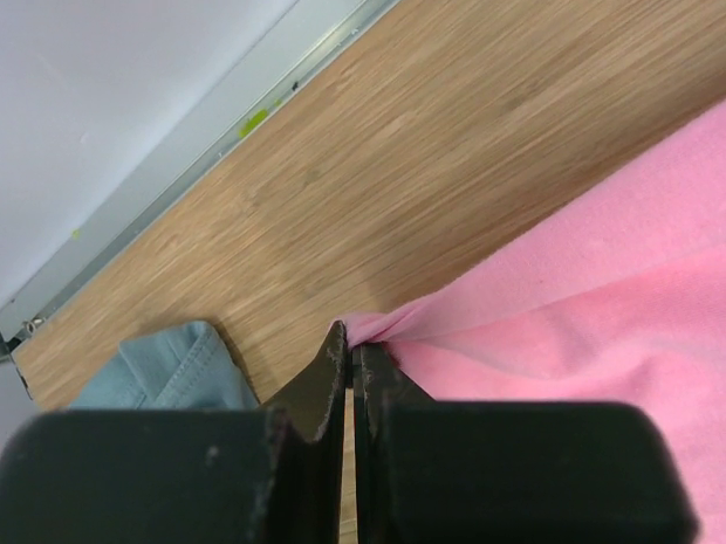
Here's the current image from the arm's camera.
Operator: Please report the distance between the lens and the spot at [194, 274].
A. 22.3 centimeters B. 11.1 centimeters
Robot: A
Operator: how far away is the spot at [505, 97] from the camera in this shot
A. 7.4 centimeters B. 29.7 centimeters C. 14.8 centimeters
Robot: C
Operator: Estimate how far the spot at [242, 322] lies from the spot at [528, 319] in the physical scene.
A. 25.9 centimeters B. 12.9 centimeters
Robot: B
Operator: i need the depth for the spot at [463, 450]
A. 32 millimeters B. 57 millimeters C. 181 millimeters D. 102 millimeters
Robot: A
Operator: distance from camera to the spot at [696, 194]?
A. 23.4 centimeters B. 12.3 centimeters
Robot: B
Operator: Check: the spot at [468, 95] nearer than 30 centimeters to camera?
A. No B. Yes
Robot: B
